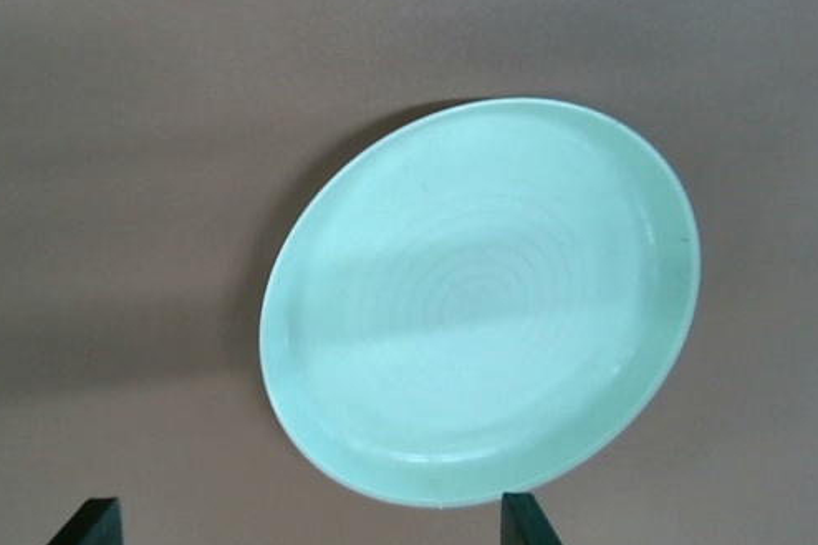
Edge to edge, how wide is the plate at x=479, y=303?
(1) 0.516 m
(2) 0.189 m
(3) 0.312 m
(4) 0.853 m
(2)

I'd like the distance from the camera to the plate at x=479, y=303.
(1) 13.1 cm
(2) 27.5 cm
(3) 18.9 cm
(2)

